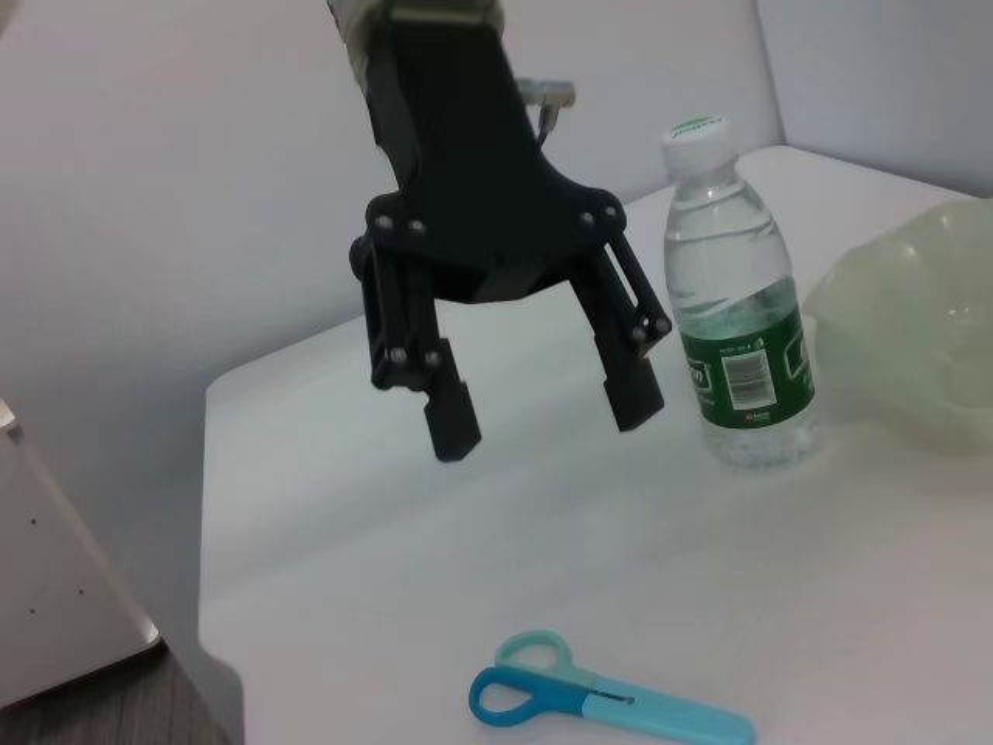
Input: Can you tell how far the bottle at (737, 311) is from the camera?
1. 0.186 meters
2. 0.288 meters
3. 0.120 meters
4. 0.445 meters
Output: 4.
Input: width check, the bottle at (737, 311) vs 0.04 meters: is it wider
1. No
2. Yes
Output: 2.
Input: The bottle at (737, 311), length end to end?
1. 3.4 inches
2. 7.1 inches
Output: 2.
